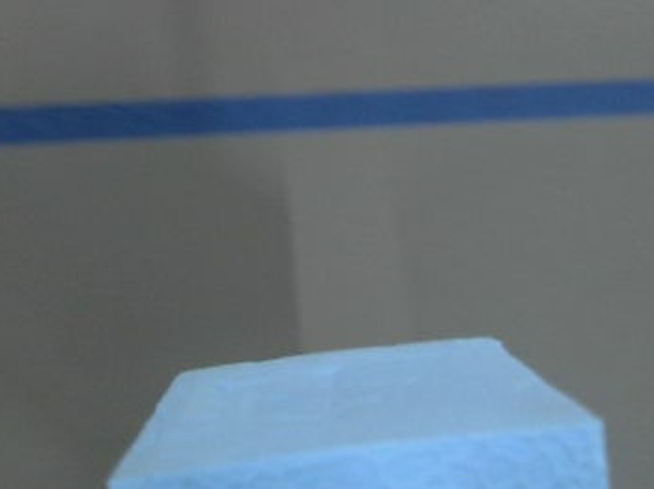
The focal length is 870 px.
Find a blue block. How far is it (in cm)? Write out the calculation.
Position in the image: (425, 467)
Edge pixels: (118, 467), (606, 467)
Size in pixels = 606 - 118 = 488 px
Real size: about 6.6 cm
Depth = focal length * real size / size in pixels = 870 * 6.6 / 488 = 11.8 cm
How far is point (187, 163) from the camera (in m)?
0.227
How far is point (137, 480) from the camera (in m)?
0.111
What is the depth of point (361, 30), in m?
0.234
